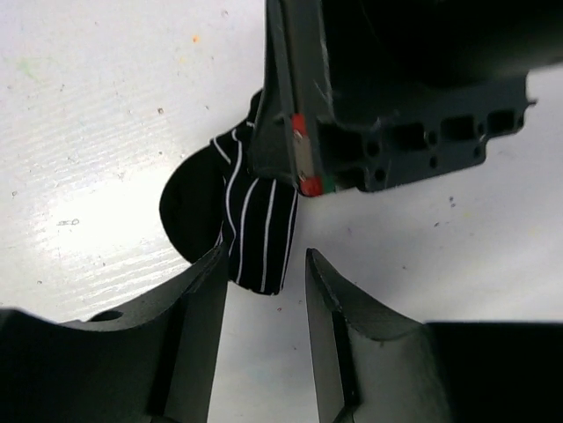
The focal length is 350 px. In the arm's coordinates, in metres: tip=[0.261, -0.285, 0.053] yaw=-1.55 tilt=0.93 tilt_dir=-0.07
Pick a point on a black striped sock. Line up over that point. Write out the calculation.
Black striped sock: at (256, 220)
Going straight down, the gripper lands at: (262, 250)
Error right in the picture ≈ -0.004 m
Error up in the picture ≈ 0.015 m
Picture right, in the arm's axes = (cos(yaw), sin(yaw)) = (cos(-1.55), sin(-1.55)) = (0.021, -1.000)
Picture up, in the arm's axes = (-sin(yaw), cos(yaw)) = (1.000, 0.021)
Move = error right × picture right + error up × picture up = -0.004 × (0.021, -1.000) + 0.015 × (1.000, 0.021) = (0.015, 0.004) m
Goal = tip + move = (0.261, -0.285) + (0.015, 0.004) = (0.276, -0.281) m
Distance to move = √(0.015² + 0.004²) = 0.016 m
Lined up before the move (within 0.02 m)? 0.016 < 0.02, so yes
